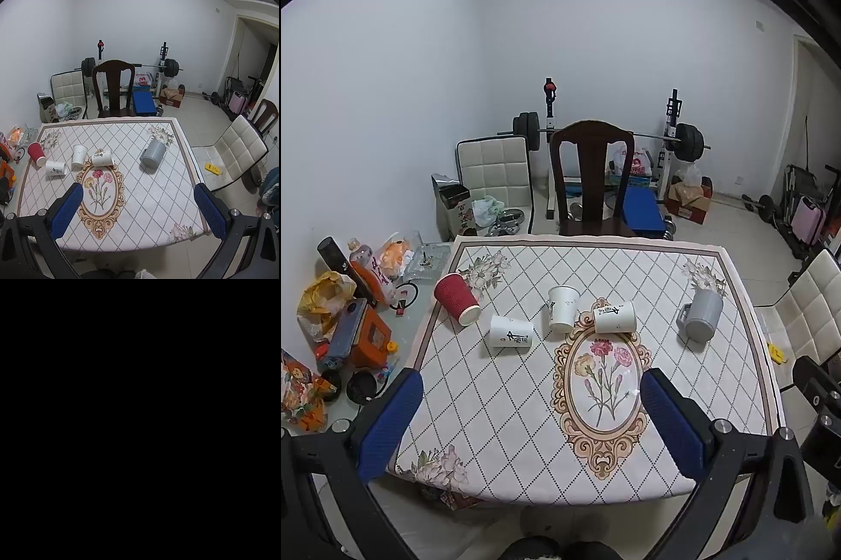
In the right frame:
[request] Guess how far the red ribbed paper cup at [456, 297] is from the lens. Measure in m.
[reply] Somewhere near 0.594 m.
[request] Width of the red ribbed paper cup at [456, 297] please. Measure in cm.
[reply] 7.8 cm or so.
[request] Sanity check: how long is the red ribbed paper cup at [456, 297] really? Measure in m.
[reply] Maybe 0.130 m.
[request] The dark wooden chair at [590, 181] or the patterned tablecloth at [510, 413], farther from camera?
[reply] The dark wooden chair lies farther out.
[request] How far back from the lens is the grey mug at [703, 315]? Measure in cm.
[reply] Maybe 49.0 cm.
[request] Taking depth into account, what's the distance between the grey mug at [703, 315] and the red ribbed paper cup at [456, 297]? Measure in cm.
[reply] Around 55.9 cm.
